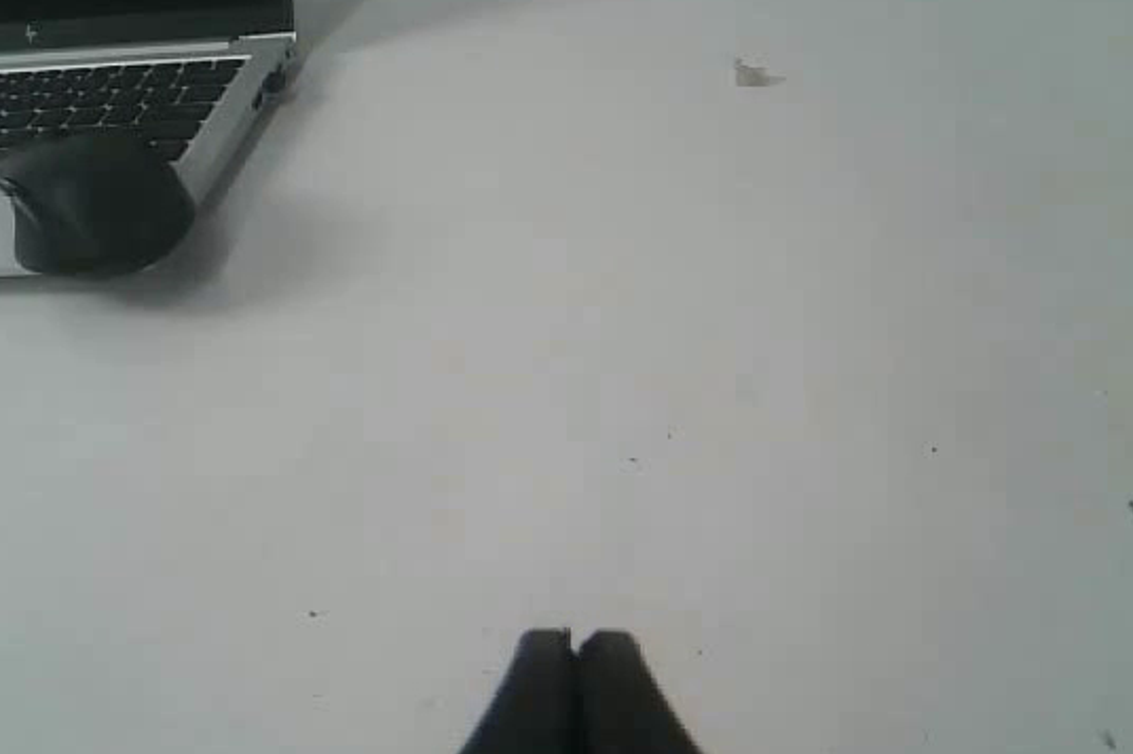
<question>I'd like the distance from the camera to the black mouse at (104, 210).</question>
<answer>39 cm.</answer>
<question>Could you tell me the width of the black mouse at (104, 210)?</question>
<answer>6 cm.</answer>
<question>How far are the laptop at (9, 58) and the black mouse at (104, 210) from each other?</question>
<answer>24 cm.</answer>
